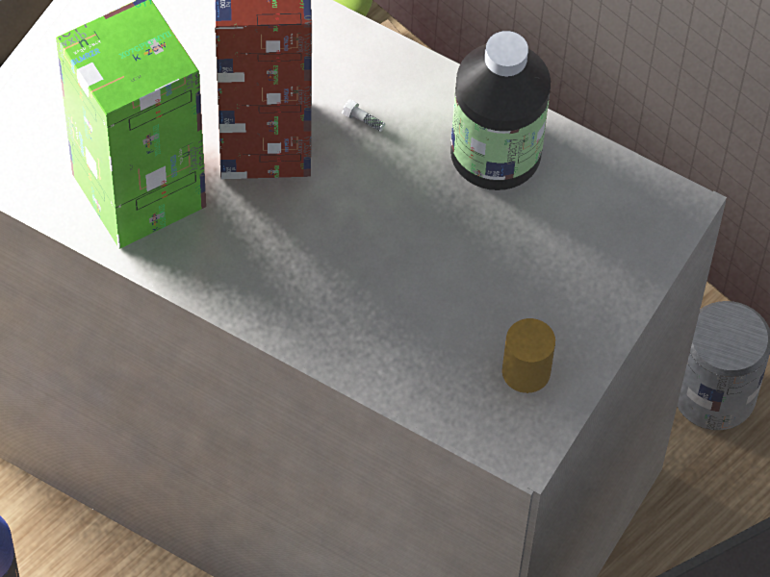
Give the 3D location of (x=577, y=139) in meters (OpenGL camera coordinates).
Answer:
(0.145, 0.112, -2.313)

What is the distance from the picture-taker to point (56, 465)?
2626 millimetres

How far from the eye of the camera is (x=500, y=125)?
7.256ft

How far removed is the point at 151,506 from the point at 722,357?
501 millimetres

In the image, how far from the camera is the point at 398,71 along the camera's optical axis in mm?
2339

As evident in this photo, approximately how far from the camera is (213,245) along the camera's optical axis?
7.415ft

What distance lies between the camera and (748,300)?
321.5cm

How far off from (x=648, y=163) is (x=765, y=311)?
36.45 inches

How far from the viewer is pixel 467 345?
222.5 centimetres

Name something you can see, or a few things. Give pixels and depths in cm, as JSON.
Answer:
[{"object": "can", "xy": [725, 365], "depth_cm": 262.2}, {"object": "bolt", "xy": [362, 115], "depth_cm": 230.7}]

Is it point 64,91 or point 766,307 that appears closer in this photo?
point 64,91

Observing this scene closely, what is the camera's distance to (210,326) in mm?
2233

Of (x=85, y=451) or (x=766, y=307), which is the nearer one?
(x=85, y=451)

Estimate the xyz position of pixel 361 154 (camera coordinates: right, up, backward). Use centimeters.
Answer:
(-1.8, 10.0, -230.2)

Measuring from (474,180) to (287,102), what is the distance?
0.556 ft

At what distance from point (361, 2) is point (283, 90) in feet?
2.287

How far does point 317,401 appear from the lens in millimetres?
2237

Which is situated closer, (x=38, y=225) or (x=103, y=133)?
(x=103, y=133)
